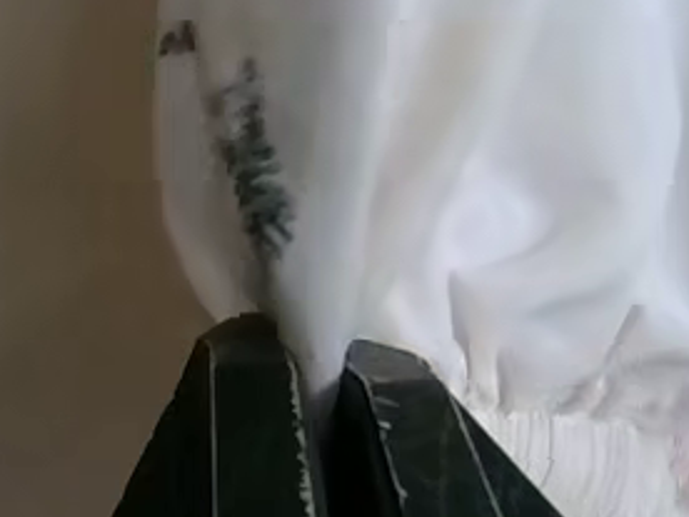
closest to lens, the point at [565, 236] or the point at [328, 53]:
the point at [328, 53]
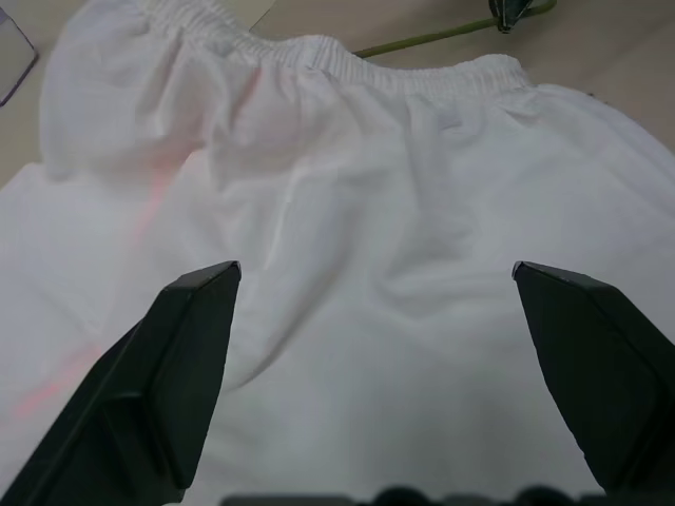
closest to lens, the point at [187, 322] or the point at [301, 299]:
the point at [187, 322]
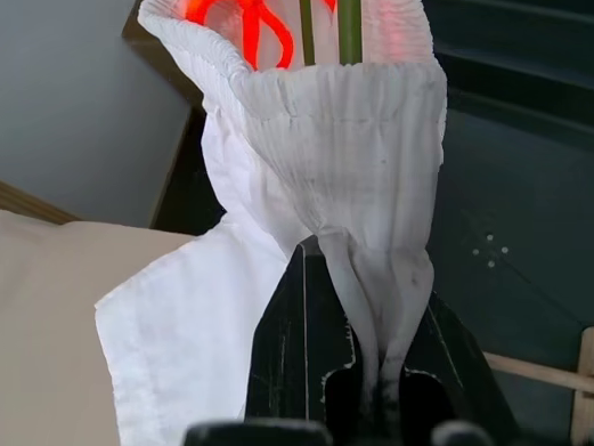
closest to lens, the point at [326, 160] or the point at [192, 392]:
the point at [326, 160]
